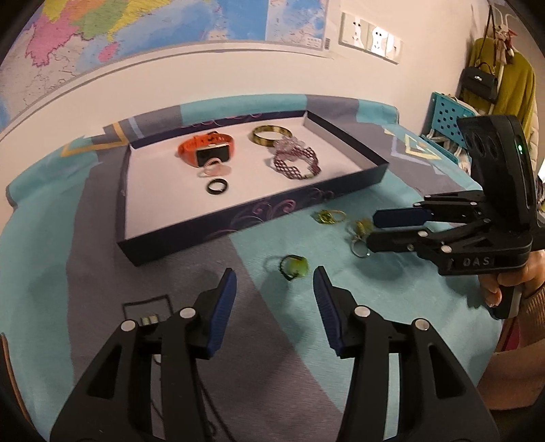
Q1. How far from the camera would you say the spot at pixel (x=409, y=328) is?
A) 17.7 centimetres B) 10.6 centimetres C) 6.3 centimetres D) 3.8 centimetres
A1. C

Q2. How far from the camera would you say the spot at pixel (x=155, y=160) is?
A) 3.8 centimetres B) 7.0 centimetres C) 23.9 centimetres D) 12.9 centimetres
A2. C

Q3. How far from the camera would you say the spot at pixel (x=323, y=261) is?
A) 40.8 centimetres B) 25.8 centimetres C) 64.6 centimetres D) 16.3 centimetres
A3. D

Q4. How far from the camera would you say the spot at pixel (x=150, y=304) is?
A) 12.1 centimetres B) 3.2 centimetres C) 6.2 centimetres D) 23.7 centimetres
A4. A

Q5. How far from the camera would you say the spot at pixel (x=357, y=111) is?
A) 46.4 centimetres B) 5.1 centimetres C) 22.2 centimetres D) 10.6 centimetres
A5. A

Q6. How far from the camera would you say the spot at pixel (x=180, y=157) is?
A) 38.9 centimetres B) 61.4 centimetres C) 15.5 centimetres D) 24.6 centimetres
A6. D

